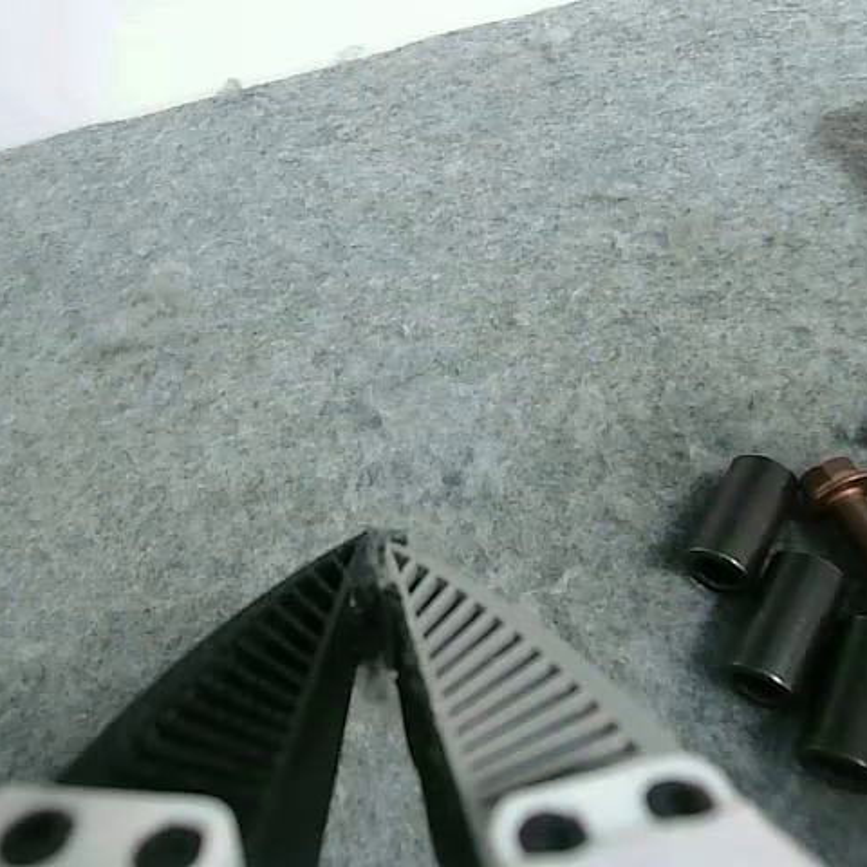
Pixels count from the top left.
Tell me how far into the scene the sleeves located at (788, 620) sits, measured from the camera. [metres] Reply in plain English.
The depth of the sleeves located at (788, 620) is 0.188 metres.
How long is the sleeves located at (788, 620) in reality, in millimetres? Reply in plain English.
Lengthwise, the sleeves located at (788, 620) comes in at around 36 millimetres.
